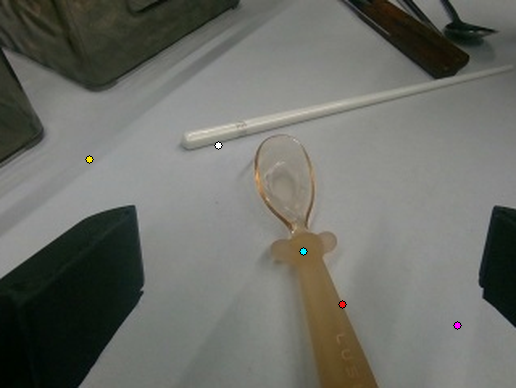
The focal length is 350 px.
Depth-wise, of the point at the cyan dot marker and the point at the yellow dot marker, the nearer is the point at the cyan dot marker.
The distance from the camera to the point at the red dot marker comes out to 5.1 in.
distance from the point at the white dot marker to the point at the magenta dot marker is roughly 5.4 in
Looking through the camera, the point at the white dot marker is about 7.4 in away.
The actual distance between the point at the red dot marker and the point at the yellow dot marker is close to 5.4 in.
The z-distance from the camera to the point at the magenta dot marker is 5.3 in.
